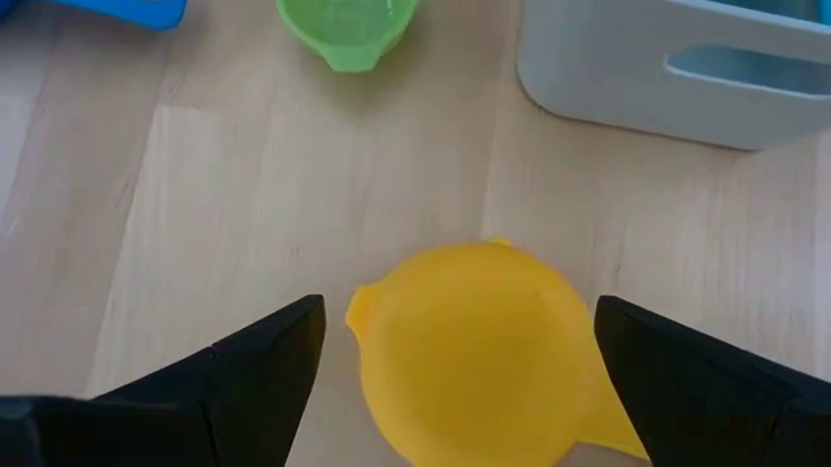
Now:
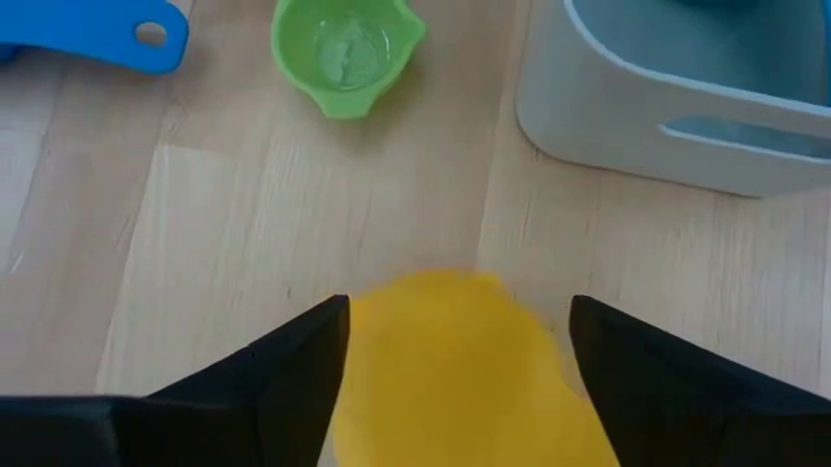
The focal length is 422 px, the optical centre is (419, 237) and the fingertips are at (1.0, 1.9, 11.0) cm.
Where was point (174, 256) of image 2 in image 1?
[176, 222]
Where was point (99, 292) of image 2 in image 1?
[98, 260]
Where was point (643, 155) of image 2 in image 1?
[643, 103]
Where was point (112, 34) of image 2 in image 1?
out of view
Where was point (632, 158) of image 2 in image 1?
[633, 110]
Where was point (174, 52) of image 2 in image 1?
[176, 6]
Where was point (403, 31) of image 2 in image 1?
out of view
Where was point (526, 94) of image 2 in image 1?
[529, 44]
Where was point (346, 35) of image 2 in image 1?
out of view
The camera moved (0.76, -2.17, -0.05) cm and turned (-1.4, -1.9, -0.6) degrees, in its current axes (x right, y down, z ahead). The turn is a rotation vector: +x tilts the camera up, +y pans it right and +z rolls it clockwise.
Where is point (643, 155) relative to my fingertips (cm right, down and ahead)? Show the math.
Same point in image 1: (643, 103)
Lens distortion: small
With the camera's turn undone = (643, 103) rotated by (1.4, 1.9, 0.6) degrees = (665, 91)
Disparity in y = 91 - 155 = -64 px
Pixels from centre = 91 - 237 = -146 px
Depth = (focal length × move down - pixels from centre × move ahead) / disparity = (422 × (-2.17) - (-146) × (-0.05)) / (-64) = (-915.74 - 7.3) / (-64) = -923.04 / (-64) = 14.4 cm
Right of the camera = (x - centre x) × depth / focal length = (643 - 419) × 14.4 / 422 = 7.6 cm
Down from the camera = (y - centre y) × depth / focal length = (155 - 237) × 14.4 / 422 = -2.8 cm
Offset = (right, down, depth) - fingertips = (7.6, -2.8, 14.4) - (1.0, 1.9, 11.0) = (6.6, -4.7, 3.4) cm
Between the fingers? no
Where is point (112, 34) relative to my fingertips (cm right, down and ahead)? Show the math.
Same point in image 1: out of view, so can't triangulate
Estimated depth ≈ 15.7 cm
Right of the camera ≈ -11.6 cm
Down from the camera ≈ -7.7 cm
Offset = (right, down, depth) - fingertips = (-11.6, -7.7, 15.7) - (1.0, 1.9, 11.0) = (-12.6, -9.6, 4.7) cm
Between the fingers? no
